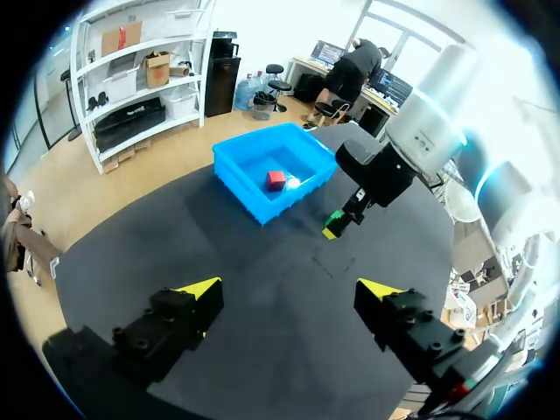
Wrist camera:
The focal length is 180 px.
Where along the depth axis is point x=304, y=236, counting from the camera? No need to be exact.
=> roughly 0.33 m
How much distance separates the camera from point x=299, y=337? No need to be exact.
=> roughly 0.23 m
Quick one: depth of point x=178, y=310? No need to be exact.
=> roughly 0.06 m
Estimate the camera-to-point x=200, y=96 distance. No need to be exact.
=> roughly 1.29 m
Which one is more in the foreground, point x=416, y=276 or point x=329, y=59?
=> point x=416, y=276
